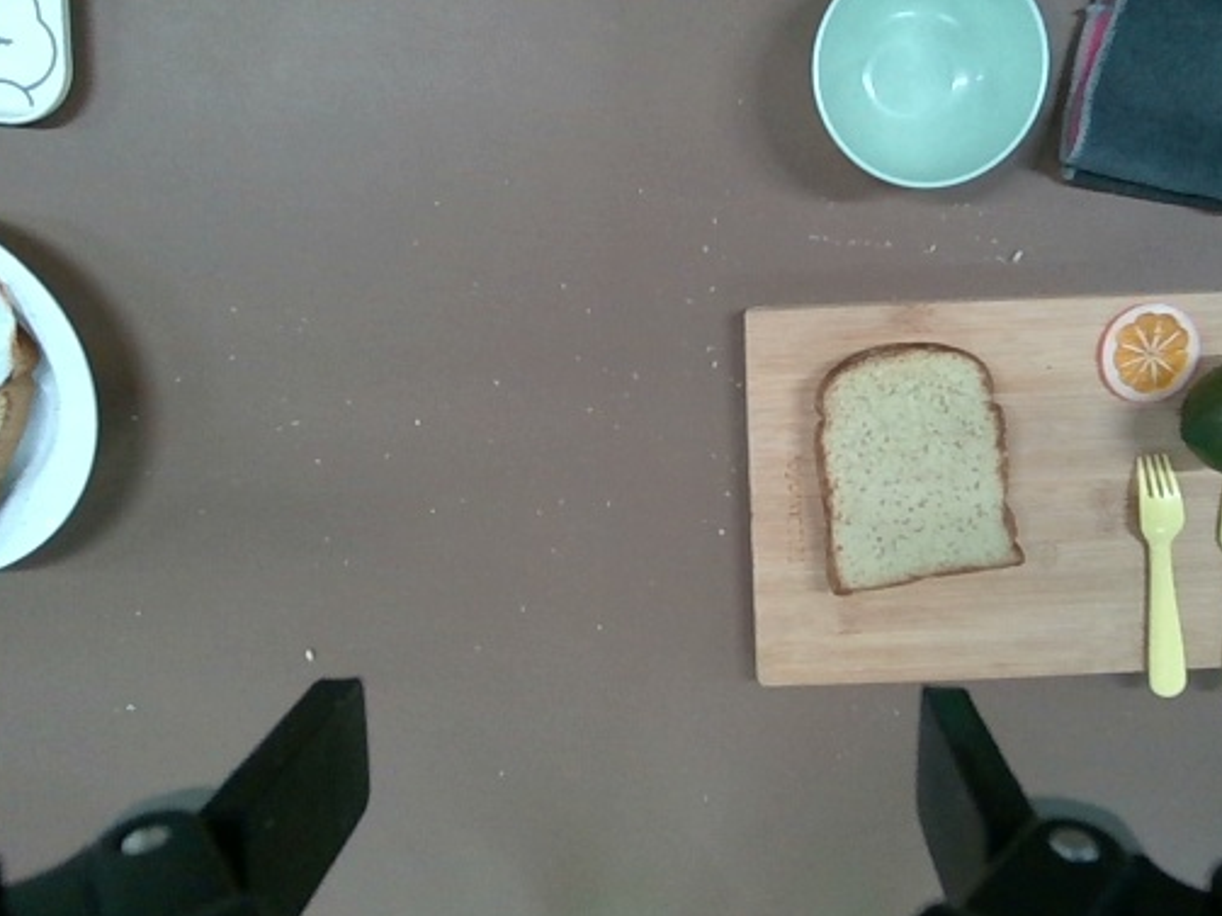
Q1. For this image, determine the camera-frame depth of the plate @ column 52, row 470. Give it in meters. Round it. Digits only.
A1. 0.55

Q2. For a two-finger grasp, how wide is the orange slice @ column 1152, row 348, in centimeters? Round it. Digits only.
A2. 6

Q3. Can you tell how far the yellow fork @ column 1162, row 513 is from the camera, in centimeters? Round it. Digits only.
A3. 55

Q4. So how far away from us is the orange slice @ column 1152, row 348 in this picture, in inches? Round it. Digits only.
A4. 21

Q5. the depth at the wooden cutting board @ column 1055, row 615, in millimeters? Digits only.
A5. 579

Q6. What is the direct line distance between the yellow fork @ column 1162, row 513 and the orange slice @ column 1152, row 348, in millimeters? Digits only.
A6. 99

